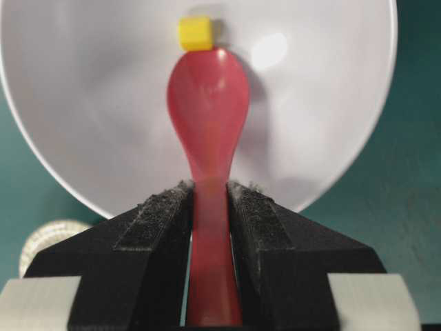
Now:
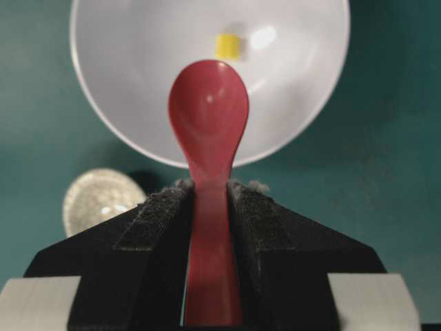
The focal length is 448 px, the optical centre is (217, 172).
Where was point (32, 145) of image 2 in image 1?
out of view
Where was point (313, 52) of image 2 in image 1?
[341, 61]
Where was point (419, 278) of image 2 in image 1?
out of view
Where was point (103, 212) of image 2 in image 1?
hidden
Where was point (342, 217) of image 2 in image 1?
hidden
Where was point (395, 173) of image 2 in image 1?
out of view
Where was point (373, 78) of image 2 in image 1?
[424, 89]
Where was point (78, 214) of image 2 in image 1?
hidden
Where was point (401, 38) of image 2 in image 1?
out of view
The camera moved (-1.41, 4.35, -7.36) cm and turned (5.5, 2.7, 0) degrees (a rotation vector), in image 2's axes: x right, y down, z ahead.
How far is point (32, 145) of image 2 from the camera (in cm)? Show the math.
Same point in image 1: out of view, so can't triangulate
Depth ~ 33.8 cm
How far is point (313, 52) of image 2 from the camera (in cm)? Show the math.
Same point in image 1: (341, 61)
Lens distortion: small
Without the rotation = (341, 61) rotated by (-5.5, -2.7, 0) degrees = (316, 107)
Parallax in y = 107 - 52 = 55 px
Pixels from centre = 107 - 172 = -65 px
Depth = (focal length * move down - pixels from centre * move ahead) / parallax = (448 * 4.35 - (-65) * (-7.36)) / 55 = (1948.8 - 478.4) / 55 = 1470.4 / 55 = 26.7 cm
